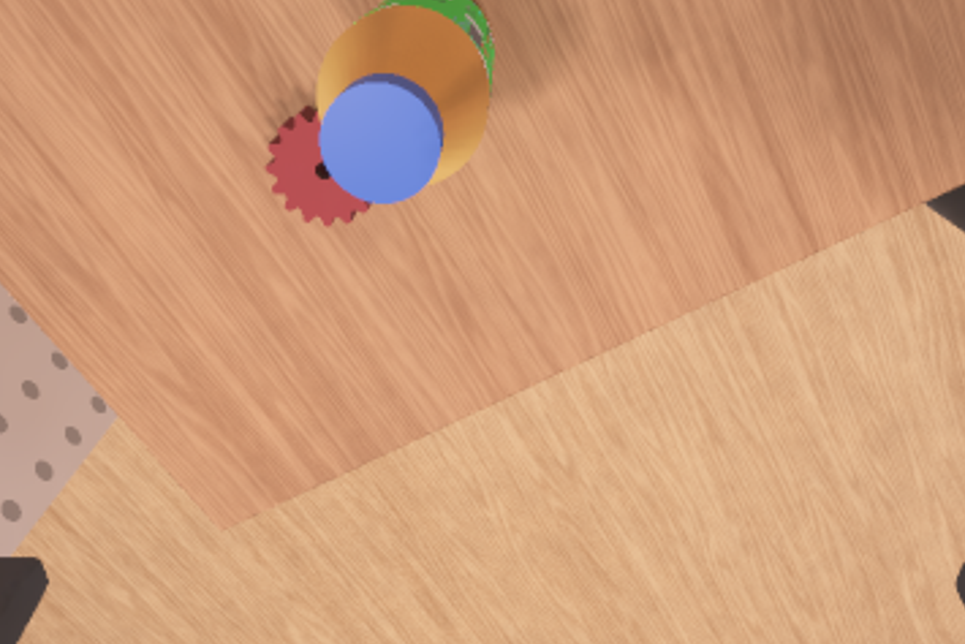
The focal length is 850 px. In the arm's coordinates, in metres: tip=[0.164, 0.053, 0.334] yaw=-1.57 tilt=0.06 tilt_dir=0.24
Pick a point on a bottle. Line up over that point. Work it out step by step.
Bottle: pixel (395, 115)
Going straight down, the gripper lands at: (507, 69)
Error right in the picture ~ -0.027 m
Error up in the picture ~ 0.016 m, after correcting for the viewing angle (in raw pixels, the point is below the landing spot)
Picture right, in the arm's axes = (cos(yaw), sin(yaw)) = (cos(-1.57), sin(-1.57)) = (0.001, -1.000)
Picture up, in the arm's axes = (-sin(yaw), cos(yaw)) = (1.000, 0.001)
Move = error right * picture right + error up * picture up = -0.027 * (0.001, -1.000) + 0.016 * (1.000, 0.001) = (0.016, 0.027) m
Target = tip + move = (0.164, 0.053) + (0.016, 0.027) = (0.180, 0.080) m
Length of the move = sqrt(0.016**2 + 0.027**2) = 0.031 m
Already lined up (within 0.02 m)? 0.031 >= 0.02, so no
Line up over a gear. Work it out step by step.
Gear: pixel (308, 172)
Going straight down, the gripper lands at: (507, 69)
Error right in the picture ~ -0.084 m
Error up in the picture ~ -0.038 m
Picture right, in the arm's axes = (cos(yaw), sin(yaw)) = (cos(-1.57), sin(-1.57)) = (0.001, -1.000)
Picture up, in the arm's axes = (-sin(yaw), cos(yaw)) = (1.000, 0.001)
Move = error right * picture right + error up * picture up = -0.084 * (0.001, -1.000) + (-0.038) * (1.000, 0.001) = (-0.038, 0.084) m
Target = tip + move = (0.164, 0.053) + (-0.038, 0.084) = (0.126, 0.137) m
Length of the move = sqrt((-0.038)**2 + 0.084**2) = 0.092 m
Already lined up (within 0.02 m)? 0.092 >= 0.02, so no
